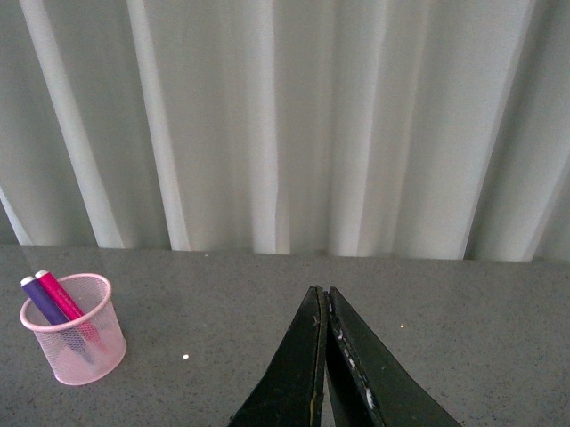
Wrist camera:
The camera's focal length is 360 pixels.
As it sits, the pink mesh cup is 10.5 centimeters tall.
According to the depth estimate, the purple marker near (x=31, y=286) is 37.0 centimeters from the camera.
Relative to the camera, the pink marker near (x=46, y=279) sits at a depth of 38.2 centimeters.
